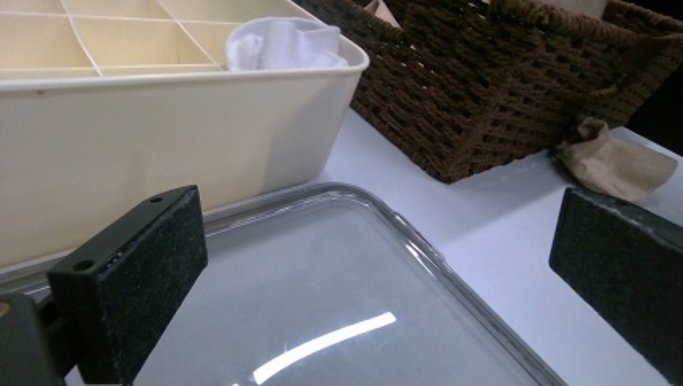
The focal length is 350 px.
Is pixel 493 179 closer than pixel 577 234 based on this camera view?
No

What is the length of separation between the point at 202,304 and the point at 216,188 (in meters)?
0.055

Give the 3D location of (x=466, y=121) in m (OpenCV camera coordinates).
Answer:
(0.080, -0.046, 0.223)

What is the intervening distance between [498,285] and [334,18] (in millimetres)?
245

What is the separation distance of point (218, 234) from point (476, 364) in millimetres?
131

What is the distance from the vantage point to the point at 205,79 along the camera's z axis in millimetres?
126

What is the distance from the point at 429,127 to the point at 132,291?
21.8cm

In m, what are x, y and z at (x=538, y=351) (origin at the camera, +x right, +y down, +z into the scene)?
(0.095, 0.076, 0.167)

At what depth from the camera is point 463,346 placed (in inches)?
6.17

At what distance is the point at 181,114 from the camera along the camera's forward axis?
13.0 centimetres

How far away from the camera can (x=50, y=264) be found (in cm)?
13.6

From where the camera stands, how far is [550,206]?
26.9cm

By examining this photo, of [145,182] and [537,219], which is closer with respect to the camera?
[145,182]

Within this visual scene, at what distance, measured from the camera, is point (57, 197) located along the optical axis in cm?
12.3

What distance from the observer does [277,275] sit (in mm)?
160

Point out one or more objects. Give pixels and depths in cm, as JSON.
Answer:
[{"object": "beige cloth", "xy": [616, 158], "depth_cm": 30.0}, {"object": "basket", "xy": [484, 89], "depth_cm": 20.9}]

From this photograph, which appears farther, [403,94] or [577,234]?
[403,94]

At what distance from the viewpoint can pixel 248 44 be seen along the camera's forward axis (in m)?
0.189
